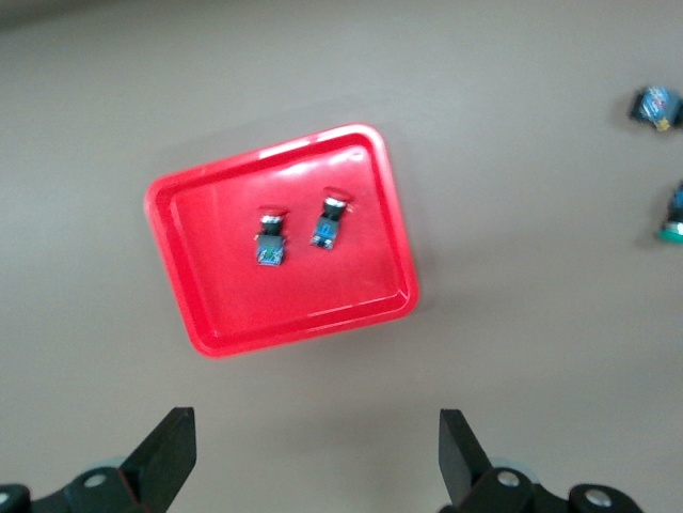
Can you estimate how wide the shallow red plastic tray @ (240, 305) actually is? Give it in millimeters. Around 331 mm across.
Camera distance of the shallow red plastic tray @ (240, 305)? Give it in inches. The depth is 23.8 in.
